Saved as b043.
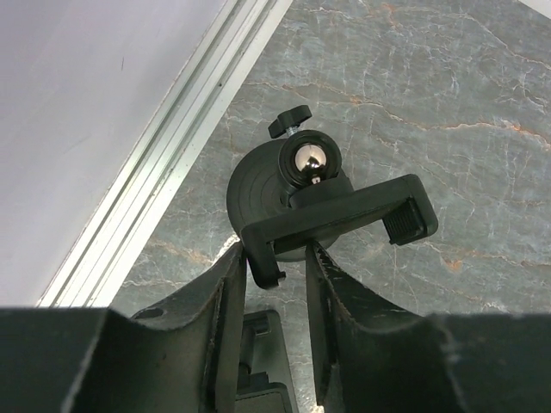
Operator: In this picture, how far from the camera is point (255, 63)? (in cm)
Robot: Roughly 32.4 cm
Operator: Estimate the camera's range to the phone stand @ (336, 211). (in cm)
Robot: Roughly 12.5 cm
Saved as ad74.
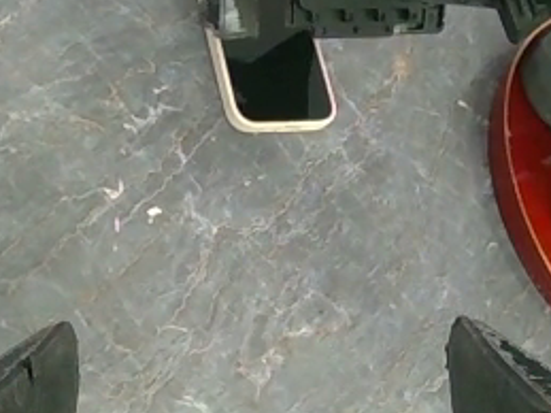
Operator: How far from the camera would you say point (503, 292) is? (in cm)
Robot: Roughly 57.0 cm
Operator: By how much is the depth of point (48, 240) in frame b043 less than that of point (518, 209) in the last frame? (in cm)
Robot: 27.0 cm
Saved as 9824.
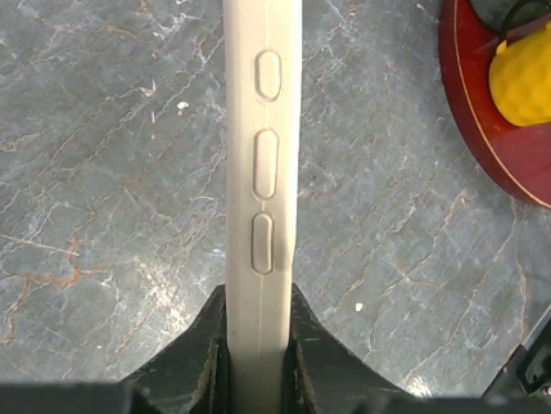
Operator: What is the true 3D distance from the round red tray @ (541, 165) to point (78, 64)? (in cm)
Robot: Roughly 46.0 cm
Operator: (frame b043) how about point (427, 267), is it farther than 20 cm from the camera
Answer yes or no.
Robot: Yes
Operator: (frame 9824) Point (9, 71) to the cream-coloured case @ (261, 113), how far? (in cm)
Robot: Roughly 27.1 cm
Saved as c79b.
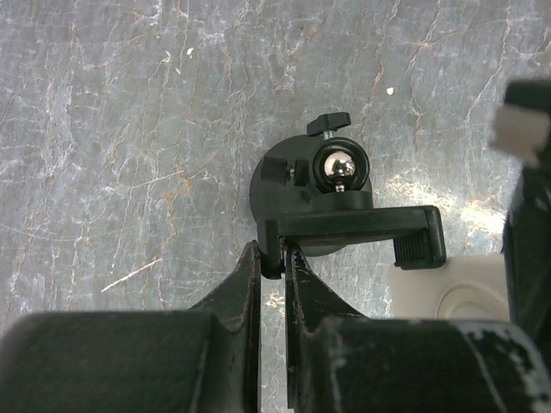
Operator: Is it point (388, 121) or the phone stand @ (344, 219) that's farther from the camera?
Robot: Point (388, 121)
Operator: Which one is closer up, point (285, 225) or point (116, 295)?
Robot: Point (285, 225)
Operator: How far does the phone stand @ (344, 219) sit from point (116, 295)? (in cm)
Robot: Roughly 28.1 cm
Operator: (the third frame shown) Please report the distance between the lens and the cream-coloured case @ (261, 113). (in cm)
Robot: Roughly 8.5 cm
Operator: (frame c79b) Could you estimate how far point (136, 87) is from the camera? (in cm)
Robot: Roughly 34.3 cm
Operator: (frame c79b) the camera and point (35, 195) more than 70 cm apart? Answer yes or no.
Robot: No
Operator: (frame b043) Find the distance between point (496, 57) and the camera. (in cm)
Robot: Roughly 33.2 cm
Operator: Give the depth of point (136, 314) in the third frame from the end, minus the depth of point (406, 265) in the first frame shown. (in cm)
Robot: 11.7 cm
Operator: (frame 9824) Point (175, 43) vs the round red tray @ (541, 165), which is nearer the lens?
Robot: Point (175, 43)
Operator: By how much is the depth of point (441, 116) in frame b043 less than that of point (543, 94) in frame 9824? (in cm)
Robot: 13.7 cm
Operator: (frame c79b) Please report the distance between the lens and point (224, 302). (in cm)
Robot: Roughly 8.3 cm
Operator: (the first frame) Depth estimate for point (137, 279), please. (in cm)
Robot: Roughly 30.8 cm
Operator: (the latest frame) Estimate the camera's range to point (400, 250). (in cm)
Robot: Roughly 15.7 cm
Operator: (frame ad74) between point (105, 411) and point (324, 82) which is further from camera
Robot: Point (324, 82)
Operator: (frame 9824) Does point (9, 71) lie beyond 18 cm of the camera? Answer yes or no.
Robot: Yes
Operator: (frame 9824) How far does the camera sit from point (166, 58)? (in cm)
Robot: Roughly 34.8 cm
